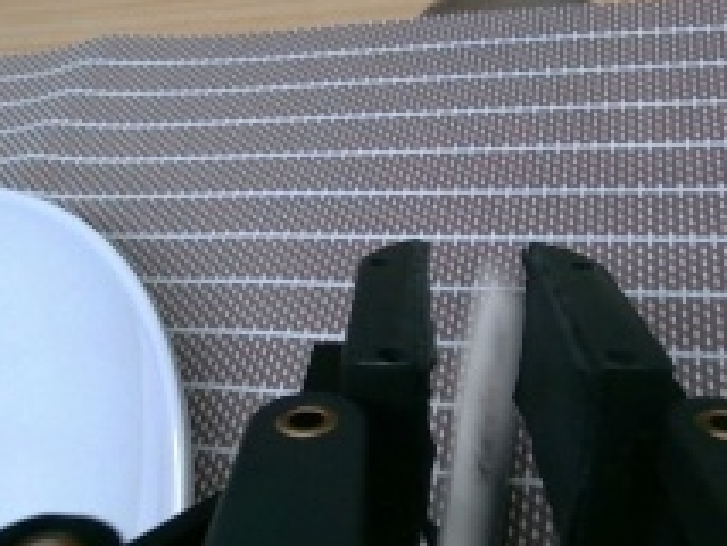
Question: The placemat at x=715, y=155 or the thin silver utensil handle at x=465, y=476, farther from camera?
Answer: placemat

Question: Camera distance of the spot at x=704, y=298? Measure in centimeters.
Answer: 13.4

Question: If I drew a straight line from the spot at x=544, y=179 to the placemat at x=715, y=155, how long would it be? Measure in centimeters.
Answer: 3.6

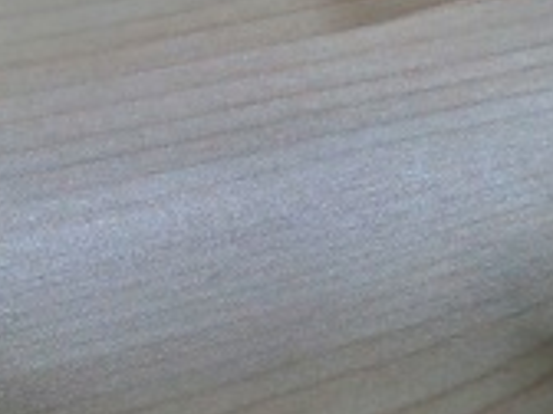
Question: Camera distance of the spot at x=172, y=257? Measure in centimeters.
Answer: 10.2

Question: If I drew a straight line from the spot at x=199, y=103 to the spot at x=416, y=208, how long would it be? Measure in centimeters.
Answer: 3.7

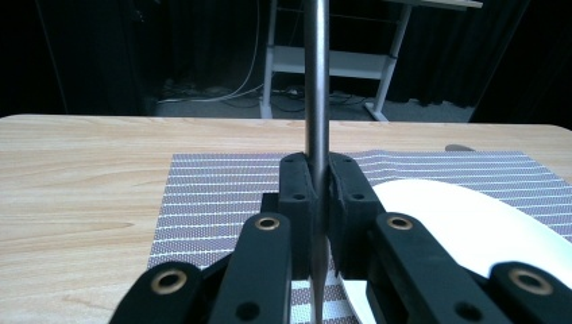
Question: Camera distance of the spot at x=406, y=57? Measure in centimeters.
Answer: 199.8

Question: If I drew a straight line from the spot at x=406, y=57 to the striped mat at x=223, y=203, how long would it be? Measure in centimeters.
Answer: 209.2

